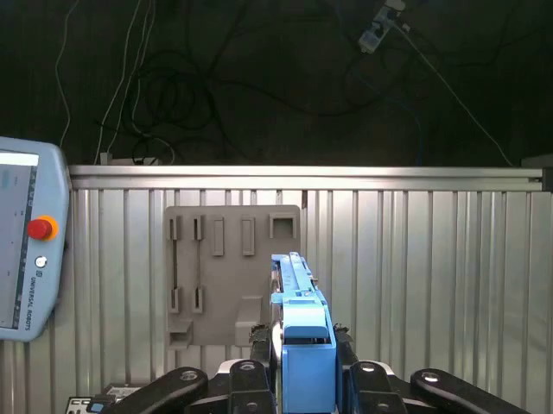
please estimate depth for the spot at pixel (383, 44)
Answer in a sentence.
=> I'd say 133.8 cm.
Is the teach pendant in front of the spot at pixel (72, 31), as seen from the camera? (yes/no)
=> Yes.
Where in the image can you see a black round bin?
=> I don't see a black round bin.
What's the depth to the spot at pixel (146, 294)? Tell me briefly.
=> Estimated at 53.3 cm.
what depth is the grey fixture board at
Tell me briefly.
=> Maybe 52.5 cm.
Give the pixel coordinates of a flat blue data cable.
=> I don't see a flat blue data cable.
